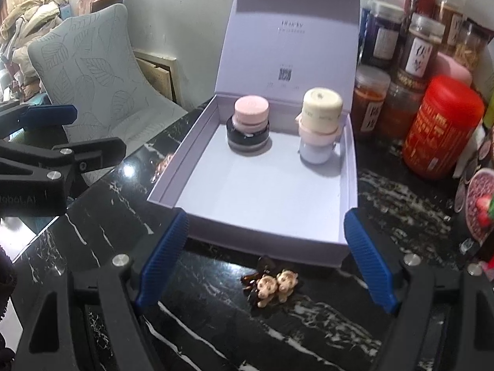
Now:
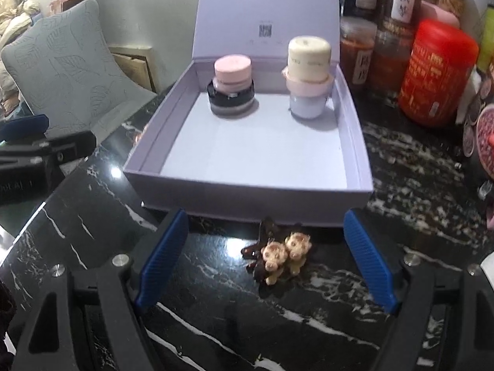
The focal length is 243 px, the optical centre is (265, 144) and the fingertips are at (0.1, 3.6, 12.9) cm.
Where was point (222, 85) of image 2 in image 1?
[240, 125]
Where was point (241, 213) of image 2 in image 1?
[245, 245]
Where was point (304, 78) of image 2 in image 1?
[314, 129]
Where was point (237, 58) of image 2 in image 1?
[256, 100]
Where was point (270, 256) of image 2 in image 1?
[263, 286]
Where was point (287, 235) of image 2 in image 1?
[279, 271]
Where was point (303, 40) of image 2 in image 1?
[318, 93]
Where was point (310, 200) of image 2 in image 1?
[303, 246]
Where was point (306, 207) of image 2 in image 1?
[299, 250]
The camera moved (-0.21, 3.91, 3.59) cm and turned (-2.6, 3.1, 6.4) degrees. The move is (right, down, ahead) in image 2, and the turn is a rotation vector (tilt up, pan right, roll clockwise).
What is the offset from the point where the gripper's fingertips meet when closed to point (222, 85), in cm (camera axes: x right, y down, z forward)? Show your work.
Same point in image 1: (240, 125)
Lens distortion: too large to triangulate
Depth by eye ≈ 31.4 cm
Right of the camera ≈ -5.7 cm
Down from the camera ≈ -7.9 cm
Offset = (right, down, depth) - fingertips = (-5.7, -7.9, 31.4) - (0.1, 3.6, 12.9) = (-5.8, -11.5, 18.5) cm
Between the fingers? no
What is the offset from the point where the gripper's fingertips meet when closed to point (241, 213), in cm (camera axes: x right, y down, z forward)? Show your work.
Same point in image 1: (245, 245)
Lens distortion: too large to triangulate
Depth by eye ≈ 21.3 cm
Right of the camera ≈ -2.2 cm
Down from the camera ≈ 6.2 cm
Offset = (right, down, depth) - fingertips = (-2.2, 6.2, 21.3) - (0.1, 3.6, 12.9) = (-2.3, 2.6, 8.4) cm
Between the fingers? no
